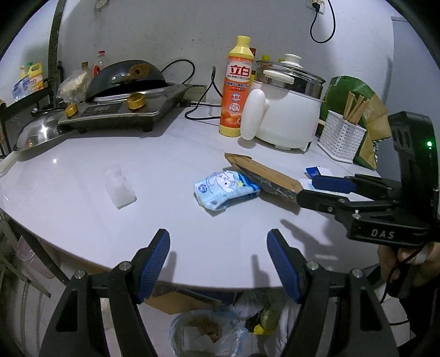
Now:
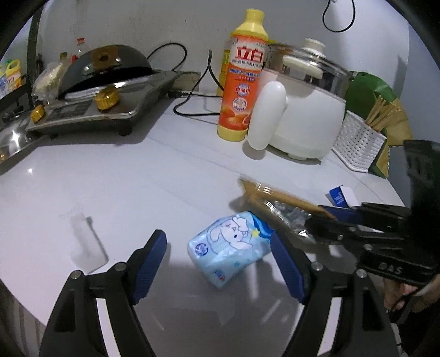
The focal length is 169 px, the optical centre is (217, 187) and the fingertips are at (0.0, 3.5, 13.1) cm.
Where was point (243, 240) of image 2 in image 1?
[231, 187]
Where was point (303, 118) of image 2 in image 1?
[281, 115]
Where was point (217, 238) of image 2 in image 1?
[213, 183]
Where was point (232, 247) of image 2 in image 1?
[223, 190]
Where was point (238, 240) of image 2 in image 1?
[227, 186]
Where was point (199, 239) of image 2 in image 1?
[201, 182]
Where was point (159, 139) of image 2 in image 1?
[175, 134]
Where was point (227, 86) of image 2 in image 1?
[225, 95]
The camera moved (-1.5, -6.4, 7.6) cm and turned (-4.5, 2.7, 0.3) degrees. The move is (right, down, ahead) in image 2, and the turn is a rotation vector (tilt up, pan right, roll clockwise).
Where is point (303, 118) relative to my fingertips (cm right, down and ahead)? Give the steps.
Match in image 1: (281, 115)
Lens distortion: too large to triangulate
Estimated depth ≈ 21.2 cm
Right of the camera ≈ 12.7 cm
Down from the camera ≈ -10.3 cm
Offset = (right, down, depth) − fingertips = (12.7, -10.3, 21.2) − (0.0, 3.5, 13.1) = (12.7, -13.8, 8.1) cm
Is that point where the fingertips would close? no
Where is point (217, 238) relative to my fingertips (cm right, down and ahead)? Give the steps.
Match in image 1: (213, 183)
Lens distortion: small
With the camera's turn undone = (213, 183) rotated by (4.5, -2.7, -0.3) degrees = (205, 170)
Disparity in y = 170 − 238 = -68 px
Pixels from centre = 170 − 187 = -17 px
Depth = (focal length × move down − pixels from centre × move ahead) / disparity = (169 × (-6.4) − (-17) × 7.6) / (-68) = (-1081.6 − (-129.2)) / (-68) = -952.4 / (-68) = 14.0 cm
Right of the camera = (x − centre x) × depth / focal length = (217 − 217) × 14.0 / 169 = 0.0 cm
Down from the camera = (y − centre y) × depth / focal length = (238 − 187) × 14.0 / 169 = 4.2 cm
Offset = (right, down, depth) − fingertips = (0.0, 4.2, 14.0) − (0.0, 3.5, 13.1) = (0.0, 0.7, 0.9) cm
Is that point where the fingertips would close? maybe
